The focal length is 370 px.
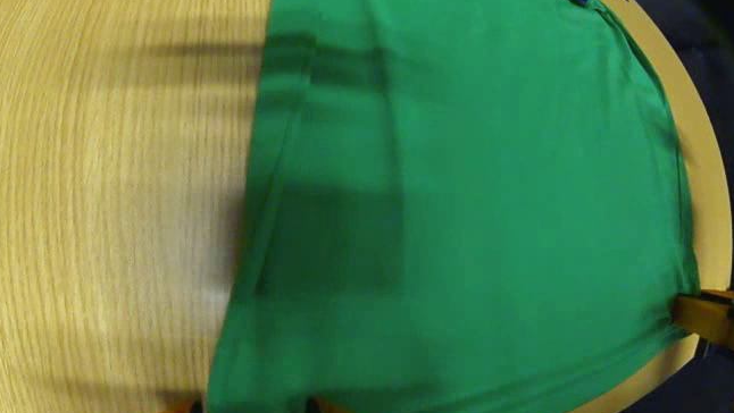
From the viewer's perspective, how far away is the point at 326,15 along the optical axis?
0.17m

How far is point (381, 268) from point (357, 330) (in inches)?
1.30

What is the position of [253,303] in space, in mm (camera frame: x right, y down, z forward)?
(-46, 45, 138)

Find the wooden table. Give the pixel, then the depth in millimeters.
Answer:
[16, 167], 108 millimeters

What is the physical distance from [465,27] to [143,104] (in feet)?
0.62

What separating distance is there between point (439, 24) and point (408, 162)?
108 mm

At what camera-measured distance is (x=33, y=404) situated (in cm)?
9.3

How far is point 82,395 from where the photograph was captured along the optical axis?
0.10 m

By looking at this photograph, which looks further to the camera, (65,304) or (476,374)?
(476,374)

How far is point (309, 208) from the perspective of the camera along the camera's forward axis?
0.493 ft

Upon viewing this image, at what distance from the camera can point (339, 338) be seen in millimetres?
148

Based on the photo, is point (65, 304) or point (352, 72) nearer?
point (65, 304)

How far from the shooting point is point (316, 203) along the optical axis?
151 mm

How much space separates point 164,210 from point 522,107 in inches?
8.19

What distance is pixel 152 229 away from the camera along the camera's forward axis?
128mm

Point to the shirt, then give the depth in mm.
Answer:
(459,188), 178 mm

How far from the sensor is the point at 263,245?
0.14 metres

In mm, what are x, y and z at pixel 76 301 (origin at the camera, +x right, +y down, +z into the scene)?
(-121, 43, 112)
